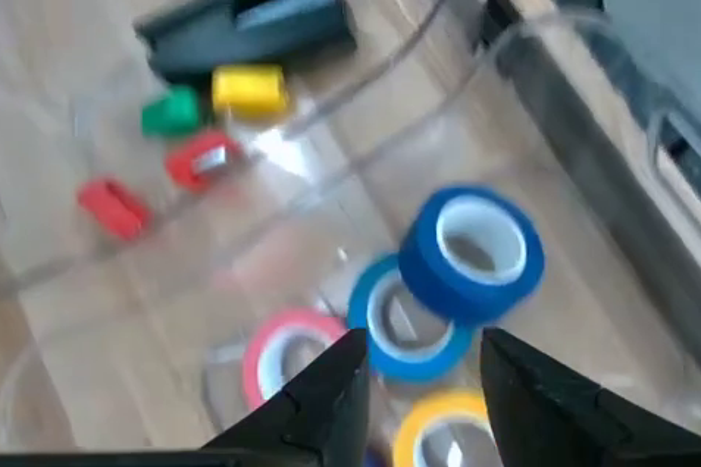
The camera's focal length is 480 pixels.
How much jaw opening does the blue tape roll at [471, 295] require? Reply in plain English. -> The width of the blue tape roll at [471, 295] is 5.8 centimetres.
